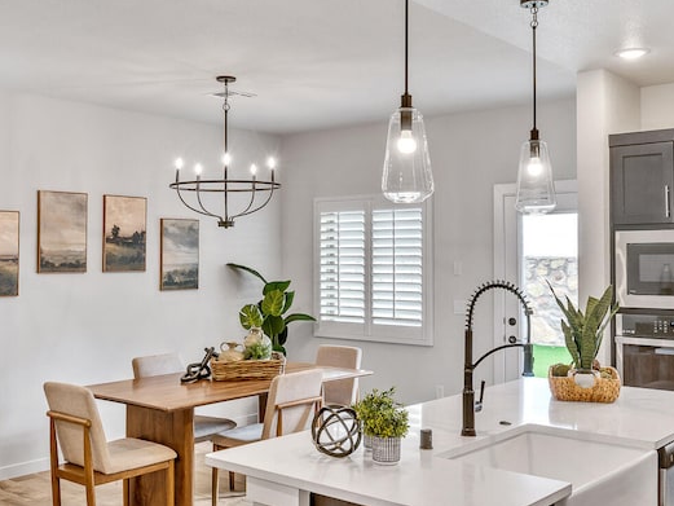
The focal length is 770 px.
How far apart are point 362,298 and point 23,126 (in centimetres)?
301

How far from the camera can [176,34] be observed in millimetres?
3838

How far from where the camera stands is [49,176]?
538 centimetres

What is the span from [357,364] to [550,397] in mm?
2150

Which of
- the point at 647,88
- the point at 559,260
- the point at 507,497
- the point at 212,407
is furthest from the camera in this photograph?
the point at 212,407

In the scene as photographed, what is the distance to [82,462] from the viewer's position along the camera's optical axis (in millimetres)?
3694

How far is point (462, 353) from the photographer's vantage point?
5.98 metres

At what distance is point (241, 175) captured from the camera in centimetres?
675

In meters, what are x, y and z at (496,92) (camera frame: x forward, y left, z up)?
(5.25, -1.09, 1.09)

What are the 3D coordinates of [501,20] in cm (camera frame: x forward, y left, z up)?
(333, -71, 101)

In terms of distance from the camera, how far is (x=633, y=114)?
4.62 m

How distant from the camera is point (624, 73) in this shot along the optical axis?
14.3 feet

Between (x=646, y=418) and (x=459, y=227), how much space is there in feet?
10.9

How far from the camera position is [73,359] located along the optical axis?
18.1ft

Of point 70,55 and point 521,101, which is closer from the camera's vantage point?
point 70,55

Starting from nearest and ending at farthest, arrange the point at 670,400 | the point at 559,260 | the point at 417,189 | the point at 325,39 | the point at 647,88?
the point at 417,189 → the point at 670,400 → the point at 325,39 → the point at 647,88 → the point at 559,260

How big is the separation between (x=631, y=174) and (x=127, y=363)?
150 inches

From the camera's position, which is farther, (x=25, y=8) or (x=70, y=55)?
(x=70, y=55)

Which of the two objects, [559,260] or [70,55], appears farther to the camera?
[559,260]

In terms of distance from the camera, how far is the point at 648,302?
4.23 meters

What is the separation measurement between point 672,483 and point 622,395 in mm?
760

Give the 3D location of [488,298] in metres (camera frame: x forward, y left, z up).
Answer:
(5.86, -1.15, -0.34)

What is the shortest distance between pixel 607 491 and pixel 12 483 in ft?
13.6
